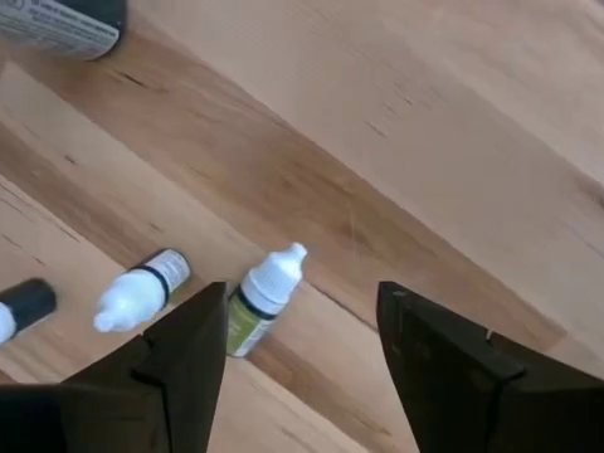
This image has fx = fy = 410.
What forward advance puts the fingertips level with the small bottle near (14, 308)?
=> 1.7 inches
